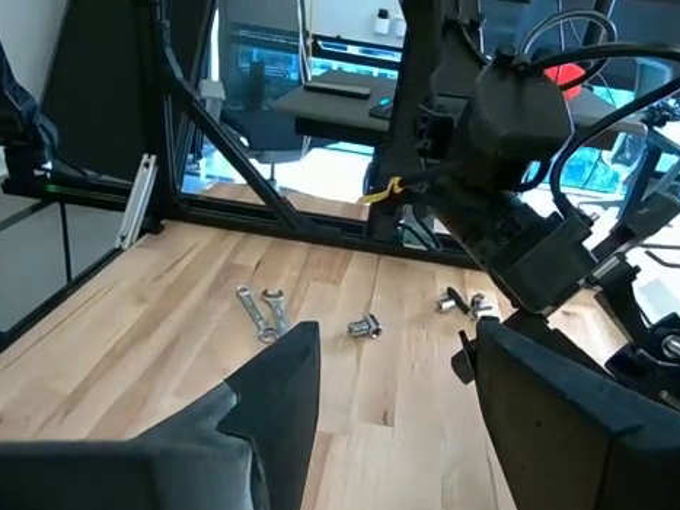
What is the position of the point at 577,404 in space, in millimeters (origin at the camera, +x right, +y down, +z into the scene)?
(33, 21, 64)

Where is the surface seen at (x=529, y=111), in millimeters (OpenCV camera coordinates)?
(115, -87, 283)

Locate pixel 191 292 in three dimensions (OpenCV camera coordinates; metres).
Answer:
(-0.190, 0.048, 0.610)

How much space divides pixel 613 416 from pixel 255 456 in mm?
47

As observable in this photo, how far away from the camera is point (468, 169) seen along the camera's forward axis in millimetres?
319

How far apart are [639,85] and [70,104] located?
329.2cm

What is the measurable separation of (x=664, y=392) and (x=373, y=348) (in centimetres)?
30.3

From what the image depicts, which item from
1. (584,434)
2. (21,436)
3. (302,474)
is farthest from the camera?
(21,436)

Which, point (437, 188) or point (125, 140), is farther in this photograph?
point (125, 140)

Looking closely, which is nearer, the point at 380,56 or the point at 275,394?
the point at 275,394

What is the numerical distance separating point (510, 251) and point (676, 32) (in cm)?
338.5

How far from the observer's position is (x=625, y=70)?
2.823m

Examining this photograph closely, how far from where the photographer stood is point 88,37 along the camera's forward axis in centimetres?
251.1

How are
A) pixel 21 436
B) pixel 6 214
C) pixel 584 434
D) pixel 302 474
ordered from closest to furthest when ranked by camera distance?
pixel 584 434 < pixel 302 474 < pixel 21 436 < pixel 6 214

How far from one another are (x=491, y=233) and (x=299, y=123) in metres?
0.782

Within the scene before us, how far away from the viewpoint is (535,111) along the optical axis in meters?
0.283

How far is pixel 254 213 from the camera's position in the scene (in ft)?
2.602

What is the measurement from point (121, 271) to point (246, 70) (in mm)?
2202

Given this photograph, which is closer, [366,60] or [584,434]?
[584,434]

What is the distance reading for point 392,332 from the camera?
575mm

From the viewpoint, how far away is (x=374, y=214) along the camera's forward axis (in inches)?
29.19

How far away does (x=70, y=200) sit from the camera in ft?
2.623

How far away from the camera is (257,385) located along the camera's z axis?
0.239ft
